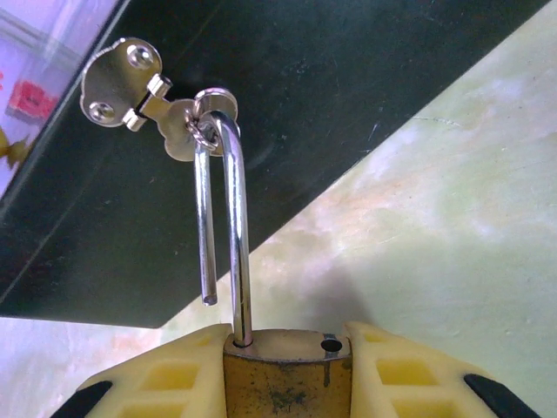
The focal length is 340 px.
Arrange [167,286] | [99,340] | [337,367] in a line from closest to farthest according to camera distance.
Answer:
[337,367]
[167,286]
[99,340]

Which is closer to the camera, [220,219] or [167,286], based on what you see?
[220,219]

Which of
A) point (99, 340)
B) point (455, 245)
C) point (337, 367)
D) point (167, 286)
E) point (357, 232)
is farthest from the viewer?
point (99, 340)

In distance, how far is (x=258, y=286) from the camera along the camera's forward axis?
0.14m

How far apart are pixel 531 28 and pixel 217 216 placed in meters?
0.11

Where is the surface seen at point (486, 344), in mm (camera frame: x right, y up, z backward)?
(49, -32, -79)

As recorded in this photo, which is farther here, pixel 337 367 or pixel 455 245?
pixel 455 245

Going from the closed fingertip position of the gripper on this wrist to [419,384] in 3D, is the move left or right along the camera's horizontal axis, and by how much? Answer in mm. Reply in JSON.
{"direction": "right", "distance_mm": 25}

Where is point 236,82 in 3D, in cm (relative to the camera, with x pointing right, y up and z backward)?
(-1.2, 3.3, -8.8)

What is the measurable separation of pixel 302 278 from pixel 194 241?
0.139ft

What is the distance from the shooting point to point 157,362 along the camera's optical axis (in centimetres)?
7.1

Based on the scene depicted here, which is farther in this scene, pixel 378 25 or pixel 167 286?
pixel 167 286

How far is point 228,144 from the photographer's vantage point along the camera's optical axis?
78 millimetres

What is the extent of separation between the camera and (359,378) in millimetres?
65

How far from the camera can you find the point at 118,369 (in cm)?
6.9

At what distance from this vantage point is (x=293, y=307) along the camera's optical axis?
0.396 ft

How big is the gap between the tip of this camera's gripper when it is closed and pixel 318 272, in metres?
0.03

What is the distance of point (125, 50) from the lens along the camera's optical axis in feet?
0.23

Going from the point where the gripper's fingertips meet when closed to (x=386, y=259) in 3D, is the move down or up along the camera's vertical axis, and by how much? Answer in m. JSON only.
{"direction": "up", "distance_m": 0.021}

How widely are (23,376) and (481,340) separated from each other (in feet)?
1.18

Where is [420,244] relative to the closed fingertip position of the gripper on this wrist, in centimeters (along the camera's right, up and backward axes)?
(3.8, 2.6, -0.4)

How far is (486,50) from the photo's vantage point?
0.10 meters

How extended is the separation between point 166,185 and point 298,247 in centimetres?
5.3

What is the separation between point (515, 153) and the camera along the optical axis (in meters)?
0.09

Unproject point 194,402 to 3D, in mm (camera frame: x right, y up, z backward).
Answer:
(-15, -33, -58)

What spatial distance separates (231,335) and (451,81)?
0.10 metres
